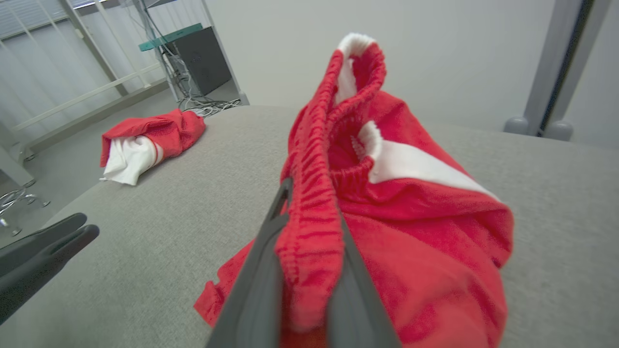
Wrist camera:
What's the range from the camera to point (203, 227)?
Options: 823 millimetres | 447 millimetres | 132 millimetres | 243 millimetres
243 millimetres
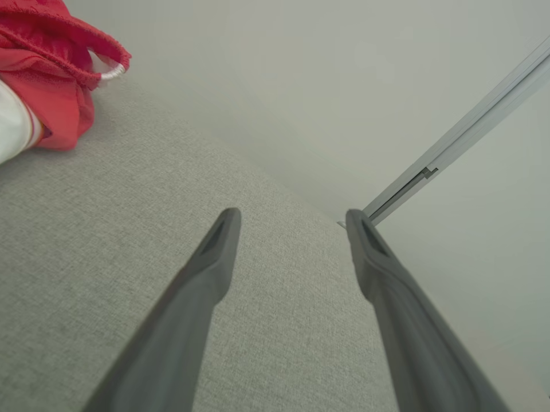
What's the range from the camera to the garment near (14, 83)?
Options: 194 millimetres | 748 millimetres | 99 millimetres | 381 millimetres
194 millimetres
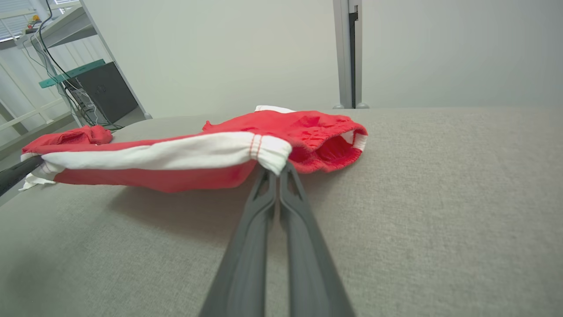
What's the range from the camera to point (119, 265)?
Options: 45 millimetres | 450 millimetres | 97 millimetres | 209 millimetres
209 millimetres
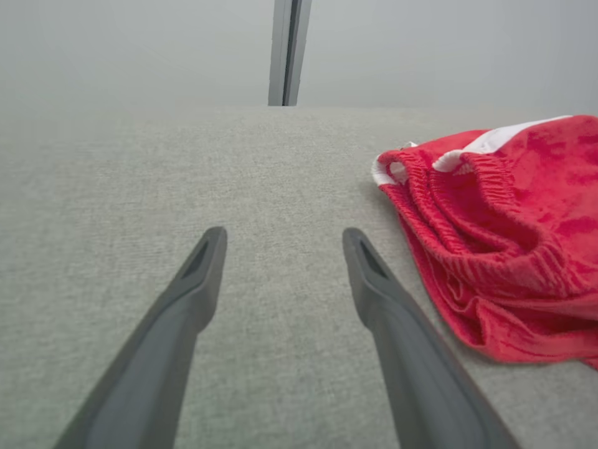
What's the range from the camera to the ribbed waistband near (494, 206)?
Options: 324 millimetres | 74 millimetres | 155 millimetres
155 millimetres
